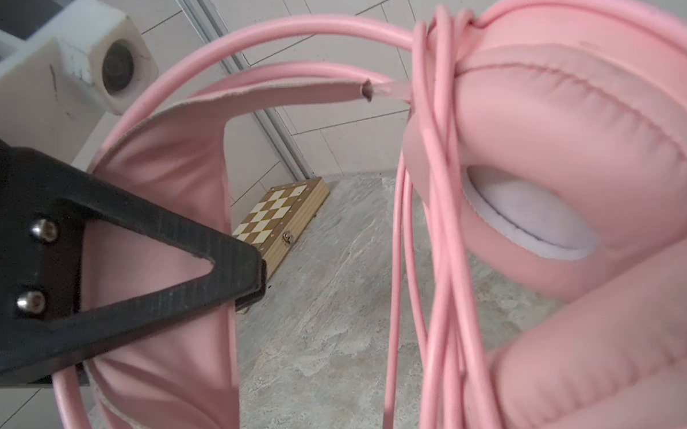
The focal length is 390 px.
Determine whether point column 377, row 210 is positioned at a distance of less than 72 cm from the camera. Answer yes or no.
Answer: Yes.
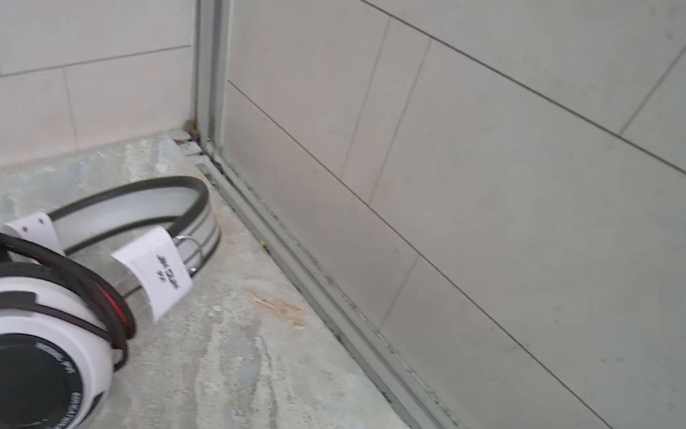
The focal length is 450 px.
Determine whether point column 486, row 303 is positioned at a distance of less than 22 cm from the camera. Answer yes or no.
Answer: No.
